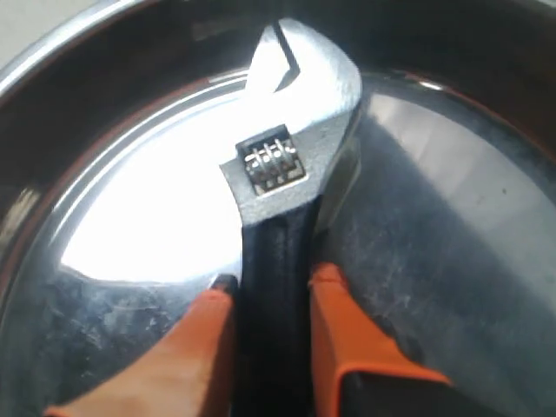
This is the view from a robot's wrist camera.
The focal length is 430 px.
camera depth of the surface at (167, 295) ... 5 in.
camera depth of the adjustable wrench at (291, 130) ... 4 in.
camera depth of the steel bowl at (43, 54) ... 5 in.
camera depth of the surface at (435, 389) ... 3 in.
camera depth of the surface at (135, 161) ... 6 in.
